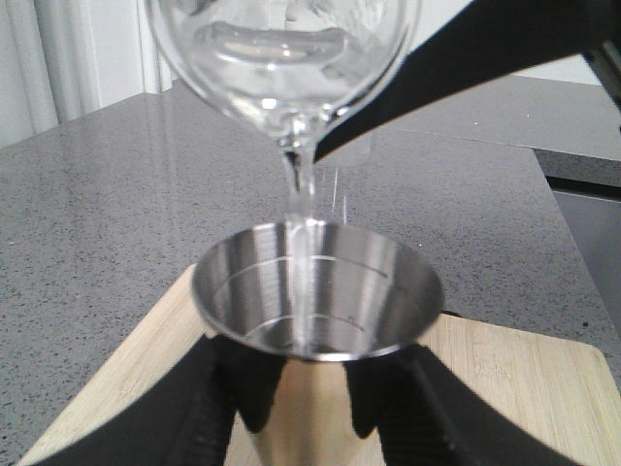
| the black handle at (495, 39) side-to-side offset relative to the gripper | 3.8 cm right |
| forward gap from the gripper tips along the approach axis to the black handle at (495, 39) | 0.6 cm |
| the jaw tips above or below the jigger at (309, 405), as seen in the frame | above |
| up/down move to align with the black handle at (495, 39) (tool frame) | 7.0 cm up |
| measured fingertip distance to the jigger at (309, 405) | 3.9 cm |
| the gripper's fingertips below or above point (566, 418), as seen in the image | above |
